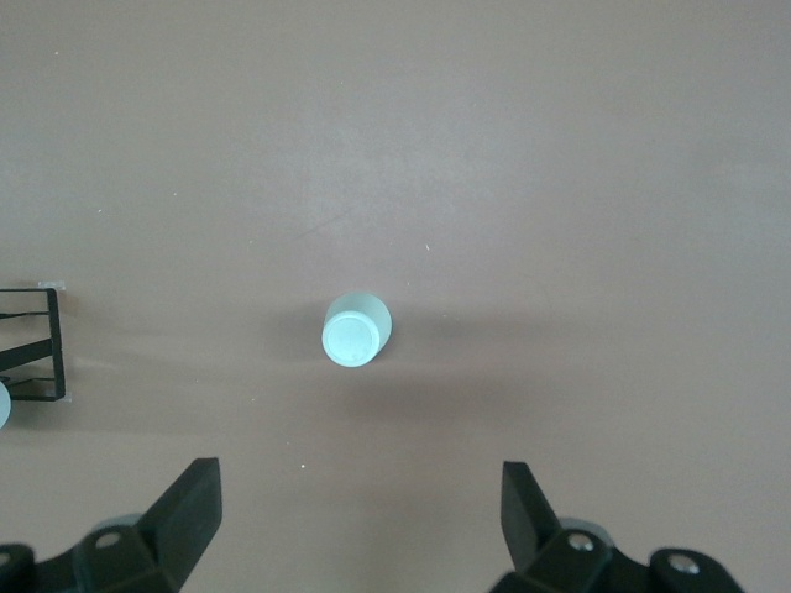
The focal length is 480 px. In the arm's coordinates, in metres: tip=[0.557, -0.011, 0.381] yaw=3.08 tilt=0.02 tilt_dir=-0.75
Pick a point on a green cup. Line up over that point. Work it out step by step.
Green cup: pixel (355, 330)
Where the gripper would land: (392, 317)
Error right in the picture ≈ -0.033 m
Error up in the picture ≈ 0.000 m
Picture right, in the arm's axes = (cos(yaw), sin(yaw)) = (cos(3.08), sin(3.08)) = (-0.998, 0.062)
Picture up, in the arm's axes = (-sin(yaw), cos(yaw)) = (-0.062, -0.998)
Move = error right * picture right + error up * picture up = -0.033 * (-0.998, 0.062) + 0.000 * (-0.062, -0.998) = (0.033, -0.002) m
Goal = tip + move = (0.557, -0.011) + (0.033, -0.002) = (0.590, -0.013) m
Distance to move = sqrt(0.033^2 + (-0.002)^2) = 0.033 m
Already lined up (within 0.02 m)? 0.033 >= 0.02, so no
